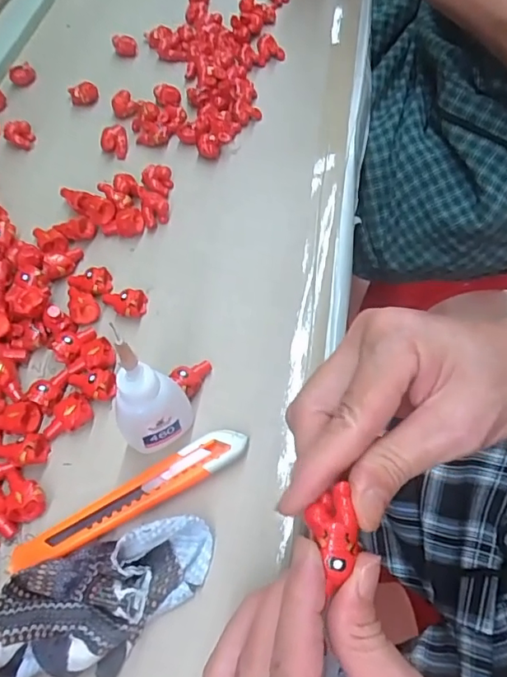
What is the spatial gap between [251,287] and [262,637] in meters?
0.193

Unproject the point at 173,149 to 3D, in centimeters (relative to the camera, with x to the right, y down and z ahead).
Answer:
(-5.9, -13.8, 38.0)

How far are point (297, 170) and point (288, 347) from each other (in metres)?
0.152

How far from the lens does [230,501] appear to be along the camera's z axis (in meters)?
0.254

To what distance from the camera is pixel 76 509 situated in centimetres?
25.6

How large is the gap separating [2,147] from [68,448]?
24.3 centimetres

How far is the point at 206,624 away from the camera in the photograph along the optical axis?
8.91 inches

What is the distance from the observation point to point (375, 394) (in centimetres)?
19.0

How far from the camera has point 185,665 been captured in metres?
0.221

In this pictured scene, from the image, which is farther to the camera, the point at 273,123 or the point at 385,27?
the point at 385,27

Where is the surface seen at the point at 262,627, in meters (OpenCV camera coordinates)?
(0.003, 0.099, 0.178)

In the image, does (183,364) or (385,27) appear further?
(385,27)

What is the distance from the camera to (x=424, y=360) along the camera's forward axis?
0.193m

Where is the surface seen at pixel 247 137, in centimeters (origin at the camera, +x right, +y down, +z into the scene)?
(-0.5, -14.8, 38.4)

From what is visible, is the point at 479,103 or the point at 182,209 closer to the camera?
the point at 182,209

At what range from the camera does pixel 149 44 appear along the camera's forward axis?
0.441 m

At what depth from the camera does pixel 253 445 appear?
0.875 feet

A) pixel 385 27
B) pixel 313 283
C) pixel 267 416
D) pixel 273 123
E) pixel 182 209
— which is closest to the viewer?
pixel 267 416

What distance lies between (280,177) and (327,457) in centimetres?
23.9

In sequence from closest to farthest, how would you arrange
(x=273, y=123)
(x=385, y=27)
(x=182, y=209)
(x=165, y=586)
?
(x=165, y=586)
(x=182, y=209)
(x=273, y=123)
(x=385, y=27)

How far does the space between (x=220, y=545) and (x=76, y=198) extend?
0.231 meters

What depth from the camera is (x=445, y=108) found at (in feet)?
1.607

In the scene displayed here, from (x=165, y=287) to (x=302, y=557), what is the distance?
19.1cm
